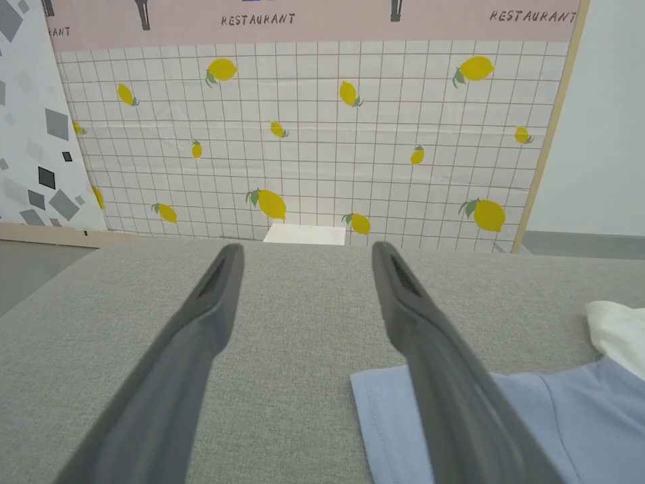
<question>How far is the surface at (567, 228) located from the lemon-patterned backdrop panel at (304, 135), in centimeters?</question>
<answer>88.0 cm</answer>
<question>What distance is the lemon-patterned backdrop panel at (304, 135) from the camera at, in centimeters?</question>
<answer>82.4 cm</answer>
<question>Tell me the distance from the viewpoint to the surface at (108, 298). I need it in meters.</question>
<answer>0.320 m</answer>
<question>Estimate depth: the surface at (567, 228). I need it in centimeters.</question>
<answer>107.4 cm</answer>
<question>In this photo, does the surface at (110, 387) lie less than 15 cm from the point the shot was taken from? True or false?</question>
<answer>false</answer>
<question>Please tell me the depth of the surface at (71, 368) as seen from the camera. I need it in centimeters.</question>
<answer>24.3 cm</answer>
